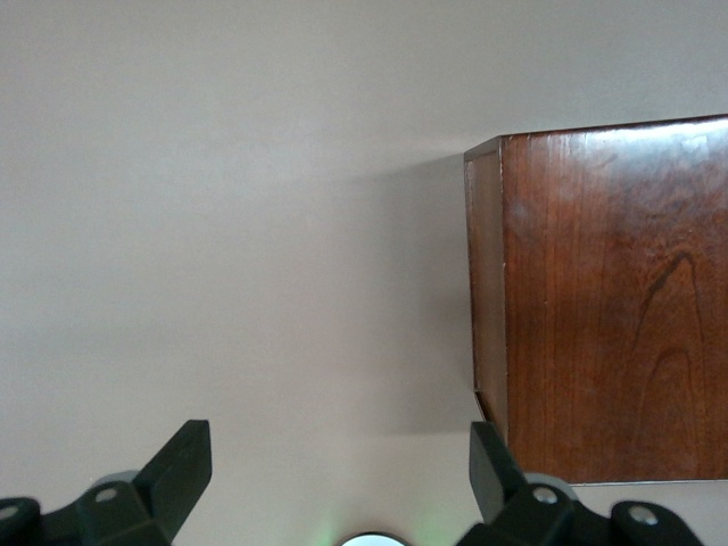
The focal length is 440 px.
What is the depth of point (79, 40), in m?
0.590
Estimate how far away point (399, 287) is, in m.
0.632
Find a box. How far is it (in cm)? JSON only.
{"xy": [614, 307], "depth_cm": 40.3}
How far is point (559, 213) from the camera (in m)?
0.390
